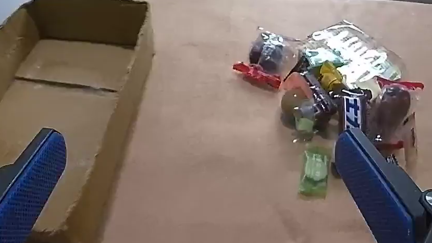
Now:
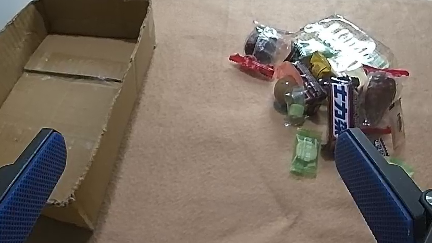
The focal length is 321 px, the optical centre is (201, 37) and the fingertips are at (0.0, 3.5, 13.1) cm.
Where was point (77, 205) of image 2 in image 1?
[70, 233]
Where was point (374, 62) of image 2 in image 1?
[386, 73]
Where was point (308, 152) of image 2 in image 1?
[317, 171]
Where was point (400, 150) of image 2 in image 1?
[412, 167]
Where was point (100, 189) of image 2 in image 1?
[95, 211]
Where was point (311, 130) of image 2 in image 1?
[320, 146]
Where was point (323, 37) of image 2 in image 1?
[332, 45]
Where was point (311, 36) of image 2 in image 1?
[320, 44]
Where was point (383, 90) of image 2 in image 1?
[397, 104]
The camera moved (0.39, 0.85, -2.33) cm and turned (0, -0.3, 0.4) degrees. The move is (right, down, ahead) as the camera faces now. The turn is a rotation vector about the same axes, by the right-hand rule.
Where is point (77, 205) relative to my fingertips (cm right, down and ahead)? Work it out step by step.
Same point in image 1: (70, 233)
Lens distortion: too large to triangulate
Estimated depth ≈ 18.3 cm
Right of the camera ≈ -8.3 cm
Down from the camera ≈ 11.2 cm
From the fingertips = (right, down, depth) − fingertips = (-8.3, 11.2, 18.3) − (0.0, 3.5, 13.1) = (-8.3, 7.7, 5.2) cm
Between the fingers? no
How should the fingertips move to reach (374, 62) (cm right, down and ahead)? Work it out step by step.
Same point in image 1: (386, 73)
Lens distortion: too large to triangulate
Estimated depth ≈ 31.5 cm
Right of the camera ≈ 19.0 cm
Down from the camera ≈ 2.7 cm
From the fingertips = (right, down, depth) − fingertips = (19.0, 2.7, 31.5) − (0.0, 3.5, 13.1) = (19.0, -0.8, 18.4) cm
Between the fingers? no
